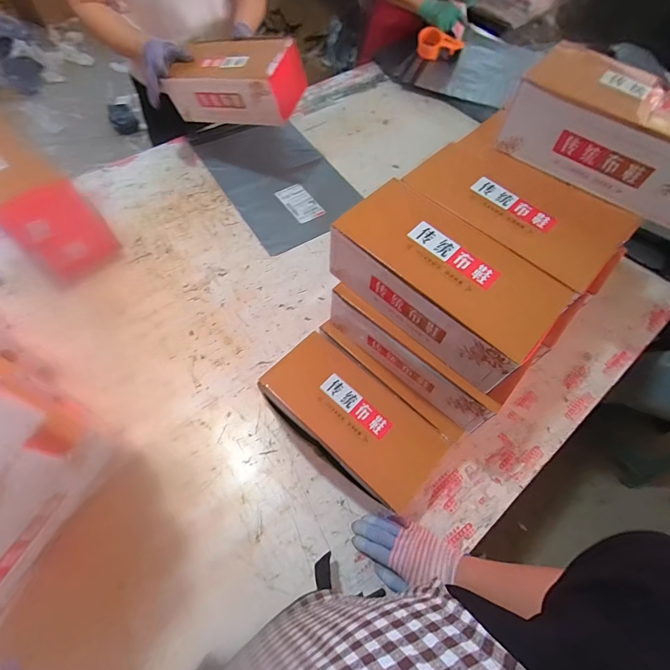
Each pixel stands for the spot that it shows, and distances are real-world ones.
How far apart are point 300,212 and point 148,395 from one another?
56.3cm

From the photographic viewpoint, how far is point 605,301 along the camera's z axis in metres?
0.857

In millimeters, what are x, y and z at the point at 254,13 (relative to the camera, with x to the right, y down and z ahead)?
(-215, -858, 1000)

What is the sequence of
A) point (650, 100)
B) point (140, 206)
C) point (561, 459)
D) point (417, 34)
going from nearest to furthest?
1. point (650, 100)
2. point (140, 206)
3. point (417, 34)
4. point (561, 459)

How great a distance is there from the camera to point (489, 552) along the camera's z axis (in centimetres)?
136.9

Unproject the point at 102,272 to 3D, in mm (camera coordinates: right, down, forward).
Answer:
(-523, -140, 842)

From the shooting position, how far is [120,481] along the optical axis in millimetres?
607

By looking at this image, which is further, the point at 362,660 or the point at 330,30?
the point at 330,30

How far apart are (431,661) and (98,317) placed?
809 millimetres

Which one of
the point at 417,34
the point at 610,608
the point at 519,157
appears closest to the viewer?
the point at 610,608

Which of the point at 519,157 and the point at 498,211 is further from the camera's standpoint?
the point at 519,157

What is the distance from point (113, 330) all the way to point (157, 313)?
0.089m

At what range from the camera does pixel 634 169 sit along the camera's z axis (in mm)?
504

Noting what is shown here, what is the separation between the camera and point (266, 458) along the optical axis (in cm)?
66.2

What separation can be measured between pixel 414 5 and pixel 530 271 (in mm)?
1215

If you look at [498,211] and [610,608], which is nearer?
[610,608]

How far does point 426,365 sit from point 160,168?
899 mm

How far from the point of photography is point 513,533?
140.7 centimetres

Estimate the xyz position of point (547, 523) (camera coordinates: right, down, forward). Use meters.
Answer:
(0.866, 0.770, 1.531)

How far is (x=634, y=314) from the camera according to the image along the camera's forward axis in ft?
2.852

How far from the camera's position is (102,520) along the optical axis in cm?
58.2

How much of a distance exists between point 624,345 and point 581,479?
0.898 m

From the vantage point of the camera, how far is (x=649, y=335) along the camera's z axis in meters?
0.805
